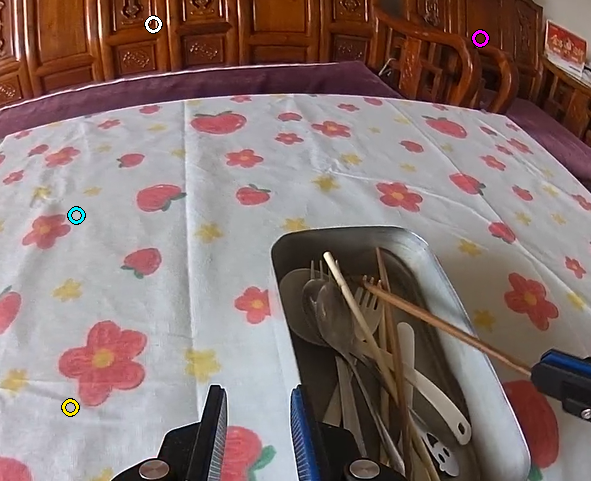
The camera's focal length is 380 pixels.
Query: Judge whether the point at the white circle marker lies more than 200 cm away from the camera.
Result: no
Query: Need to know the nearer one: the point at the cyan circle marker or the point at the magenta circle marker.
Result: the point at the cyan circle marker
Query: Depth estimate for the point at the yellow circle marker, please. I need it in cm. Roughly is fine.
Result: ~21 cm
